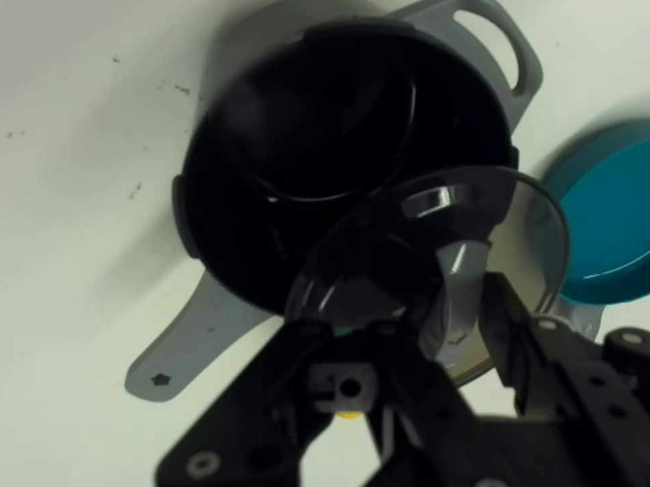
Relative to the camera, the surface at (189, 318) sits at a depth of 204 millimetres.
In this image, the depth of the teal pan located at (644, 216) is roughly 287 millimetres.
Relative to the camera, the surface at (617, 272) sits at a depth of 306 millimetres.
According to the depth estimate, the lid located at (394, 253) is 151 millimetres from the camera.
